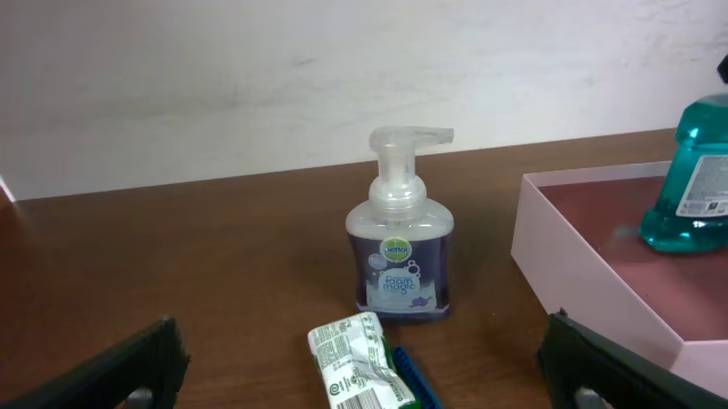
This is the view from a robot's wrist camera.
Prompt: To drag a cursor across this photo from the pump bottle at (400, 222) to the teal bottle at (684, 227), which way would you move the mouse, right or left?
Response: Right.

Prompt: If the teal bottle at (684, 227) is towed to the right on screen, is it being pulled toward the pump bottle at (400, 222)?
Response: No.

